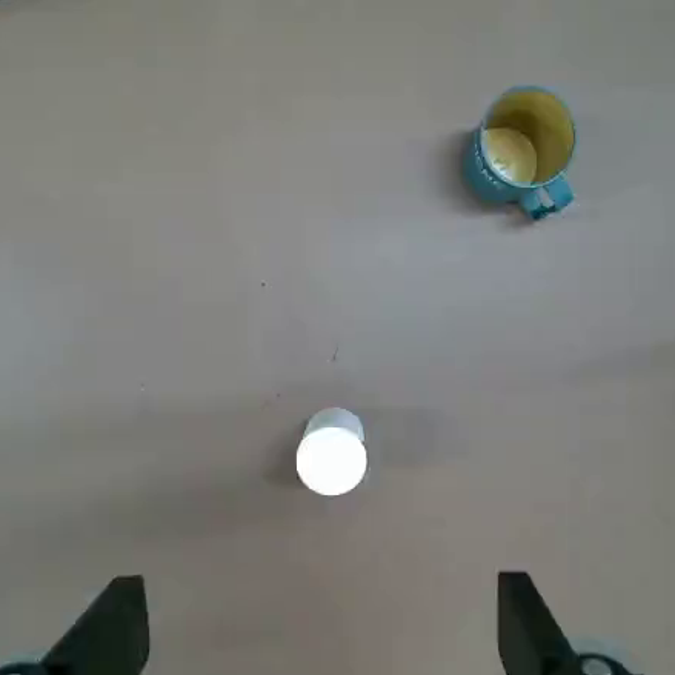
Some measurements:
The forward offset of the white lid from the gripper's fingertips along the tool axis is 12.6 in.
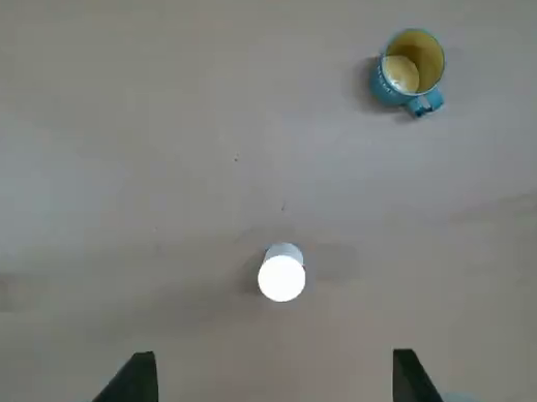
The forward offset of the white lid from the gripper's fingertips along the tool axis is 12.7 in.
